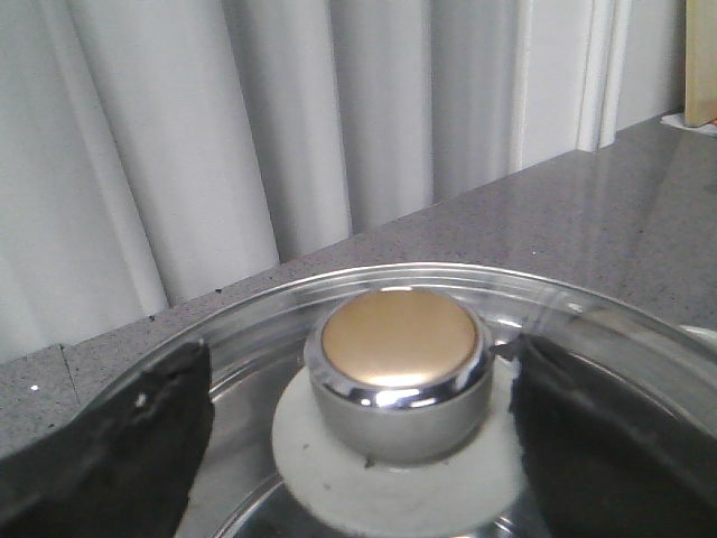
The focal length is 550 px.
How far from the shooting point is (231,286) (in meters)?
0.521

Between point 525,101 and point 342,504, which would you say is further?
point 525,101

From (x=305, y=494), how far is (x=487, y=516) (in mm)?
37

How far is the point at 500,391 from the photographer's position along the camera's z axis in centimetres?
13.5

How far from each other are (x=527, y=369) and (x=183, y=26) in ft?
1.390

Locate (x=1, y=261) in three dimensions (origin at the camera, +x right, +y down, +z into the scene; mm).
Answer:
(-275, 12, 429)

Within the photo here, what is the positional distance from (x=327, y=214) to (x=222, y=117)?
6.22 inches

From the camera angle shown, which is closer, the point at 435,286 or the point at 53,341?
the point at 435,286

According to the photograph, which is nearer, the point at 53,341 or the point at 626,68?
the point at 53,341

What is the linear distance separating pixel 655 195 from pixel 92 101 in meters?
0.581

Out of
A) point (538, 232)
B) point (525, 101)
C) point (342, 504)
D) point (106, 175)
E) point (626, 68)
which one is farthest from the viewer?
point (626, 68)

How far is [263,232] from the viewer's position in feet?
1.751

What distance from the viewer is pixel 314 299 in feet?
0.843

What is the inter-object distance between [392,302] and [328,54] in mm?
422

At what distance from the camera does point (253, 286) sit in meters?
0.518

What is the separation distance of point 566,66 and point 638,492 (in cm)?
70.9

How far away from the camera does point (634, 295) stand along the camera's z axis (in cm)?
46.7

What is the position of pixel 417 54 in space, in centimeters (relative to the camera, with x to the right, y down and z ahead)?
(6.1, -20.0, 57.7)

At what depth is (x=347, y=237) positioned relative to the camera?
60.1 cm

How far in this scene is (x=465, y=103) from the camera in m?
0.645

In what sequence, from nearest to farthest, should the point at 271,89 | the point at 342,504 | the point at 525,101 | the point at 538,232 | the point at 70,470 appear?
the point at 70,470
the point at 342,504
the point at 271,89
the point at 538,232
the point at 525,101

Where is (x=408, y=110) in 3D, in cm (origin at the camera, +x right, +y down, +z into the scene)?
(5.3, -14.7, 59.9)

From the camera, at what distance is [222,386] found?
23.3cm
